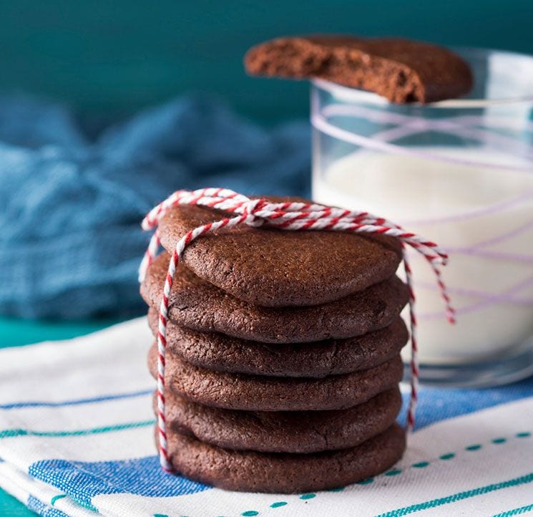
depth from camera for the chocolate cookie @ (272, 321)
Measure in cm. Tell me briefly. Approximately 41.0 centimeters.
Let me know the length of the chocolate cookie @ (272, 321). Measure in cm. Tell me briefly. Best guess, 6.8 centimeters.
